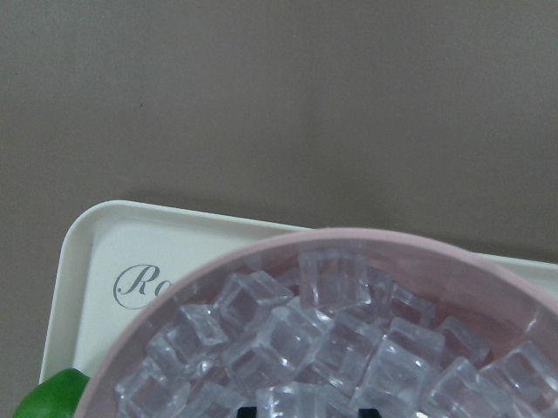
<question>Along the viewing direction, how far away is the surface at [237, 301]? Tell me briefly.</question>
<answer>Maybe 0.166 meters.</answer>
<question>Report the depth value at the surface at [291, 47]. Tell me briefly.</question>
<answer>0.240 meters or so.</answer>
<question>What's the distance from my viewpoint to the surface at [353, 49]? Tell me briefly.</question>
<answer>Its depth is about 0.235 meters.</answer>
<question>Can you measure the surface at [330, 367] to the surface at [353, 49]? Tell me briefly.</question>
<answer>It's about 0.175 meters.</answer>
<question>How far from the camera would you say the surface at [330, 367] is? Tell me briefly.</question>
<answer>About 0.154 meters from the camera.</answer>
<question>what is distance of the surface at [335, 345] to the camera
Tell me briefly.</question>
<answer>Depth: 0.157 meters.</answer>
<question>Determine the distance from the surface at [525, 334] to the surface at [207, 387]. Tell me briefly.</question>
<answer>Looks like 0.132 meters.</answer>
